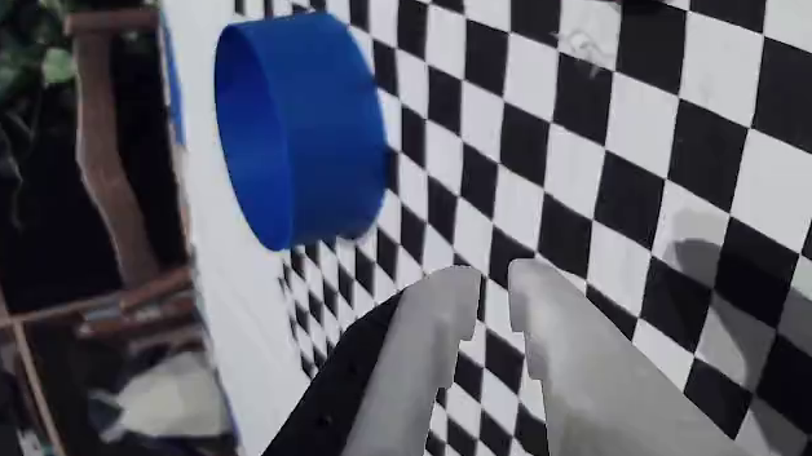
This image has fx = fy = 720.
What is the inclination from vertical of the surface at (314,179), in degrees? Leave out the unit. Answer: 0
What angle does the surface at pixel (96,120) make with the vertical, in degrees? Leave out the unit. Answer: 2
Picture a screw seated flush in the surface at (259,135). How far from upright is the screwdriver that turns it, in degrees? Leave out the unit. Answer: 89
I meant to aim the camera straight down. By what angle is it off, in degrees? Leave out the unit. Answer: 63
